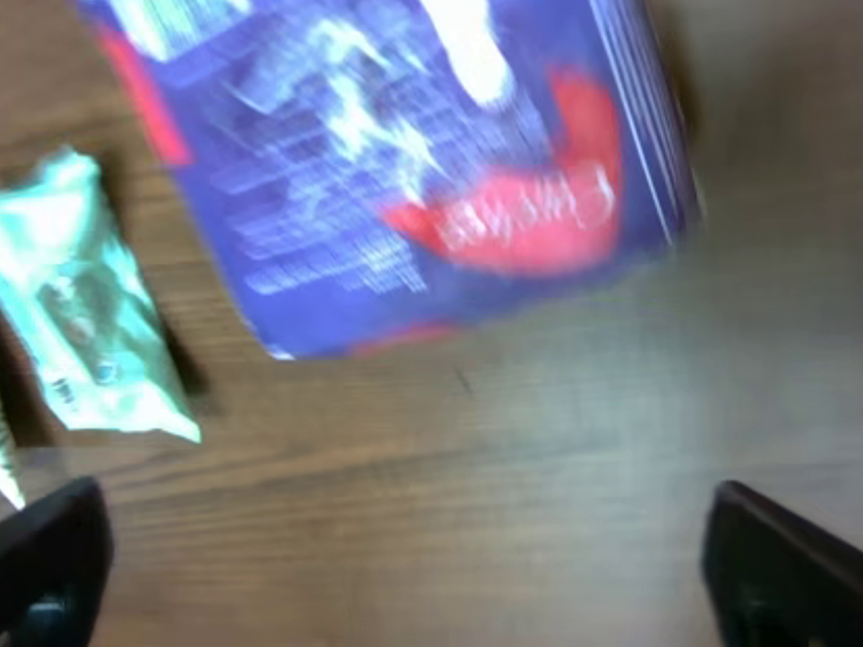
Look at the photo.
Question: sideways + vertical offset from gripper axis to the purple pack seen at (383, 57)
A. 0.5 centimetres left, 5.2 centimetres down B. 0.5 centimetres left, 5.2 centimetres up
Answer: B.

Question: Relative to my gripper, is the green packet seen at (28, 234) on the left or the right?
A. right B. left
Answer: B.

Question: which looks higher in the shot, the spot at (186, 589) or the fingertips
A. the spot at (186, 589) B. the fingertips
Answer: B.

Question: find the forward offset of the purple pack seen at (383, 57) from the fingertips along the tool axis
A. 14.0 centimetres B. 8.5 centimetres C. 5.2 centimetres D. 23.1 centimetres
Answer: B.

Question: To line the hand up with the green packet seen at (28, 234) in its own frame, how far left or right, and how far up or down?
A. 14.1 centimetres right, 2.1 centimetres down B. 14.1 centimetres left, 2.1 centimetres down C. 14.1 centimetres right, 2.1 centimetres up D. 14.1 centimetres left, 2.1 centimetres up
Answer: B.

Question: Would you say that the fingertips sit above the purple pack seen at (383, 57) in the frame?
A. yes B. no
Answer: B.

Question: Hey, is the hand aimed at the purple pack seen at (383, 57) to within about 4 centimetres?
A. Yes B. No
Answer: B.

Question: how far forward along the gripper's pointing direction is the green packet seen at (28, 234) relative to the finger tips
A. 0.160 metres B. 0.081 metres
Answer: A.

